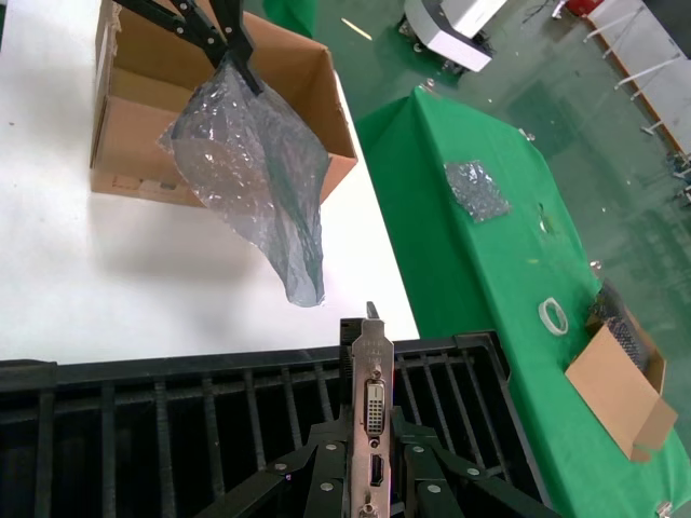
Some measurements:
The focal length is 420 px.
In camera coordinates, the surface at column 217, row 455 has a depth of 35 centimetres.
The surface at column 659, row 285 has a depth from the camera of 375 centimetres.
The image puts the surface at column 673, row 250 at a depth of 440 centimetres.
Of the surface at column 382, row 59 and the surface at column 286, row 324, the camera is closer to the surface at column 286, row 324.
